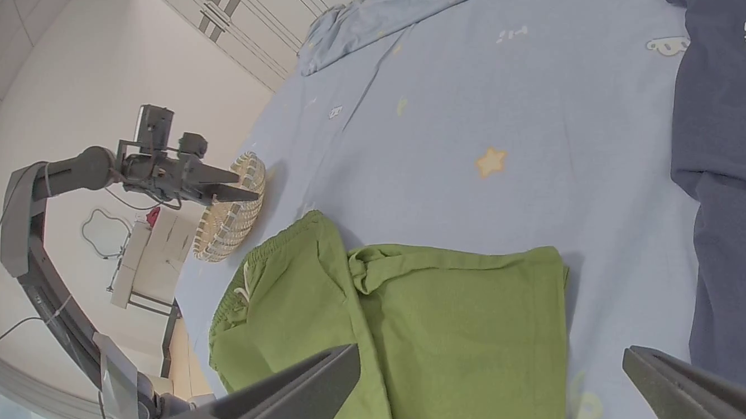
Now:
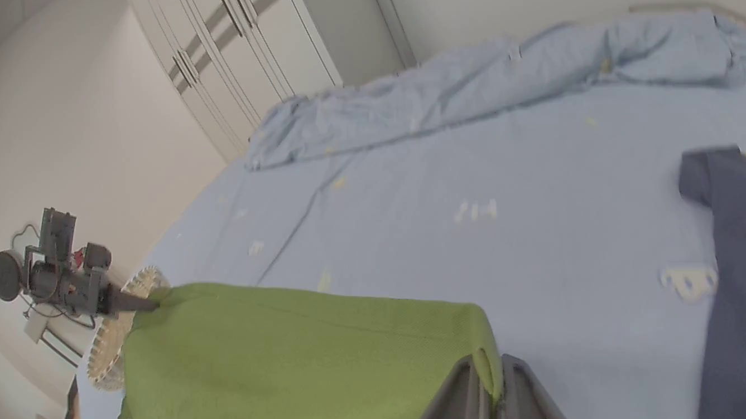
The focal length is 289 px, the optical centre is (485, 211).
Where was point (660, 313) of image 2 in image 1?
[645, 64]
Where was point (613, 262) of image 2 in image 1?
[612, 43]
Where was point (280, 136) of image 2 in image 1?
[330, 39]
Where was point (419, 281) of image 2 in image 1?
[474, 80]
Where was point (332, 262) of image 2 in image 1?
[404, 93]
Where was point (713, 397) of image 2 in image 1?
[684, 102]
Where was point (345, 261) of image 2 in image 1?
[414, 88]
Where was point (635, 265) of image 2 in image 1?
[628, 42]
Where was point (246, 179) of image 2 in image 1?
[307, 82]
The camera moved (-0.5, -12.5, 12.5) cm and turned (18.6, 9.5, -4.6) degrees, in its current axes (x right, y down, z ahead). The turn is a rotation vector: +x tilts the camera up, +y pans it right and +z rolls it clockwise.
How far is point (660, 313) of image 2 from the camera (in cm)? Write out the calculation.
Match in image 1: (645, 64)
Lens distortion: too large to triangulate
Depth by eye ≈ 19.2 cm
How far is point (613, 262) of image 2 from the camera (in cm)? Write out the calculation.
Match in image 1: (612, 43)
Lens distortion: too large to triangulate
Depth by eye ≈ 23.7 cm
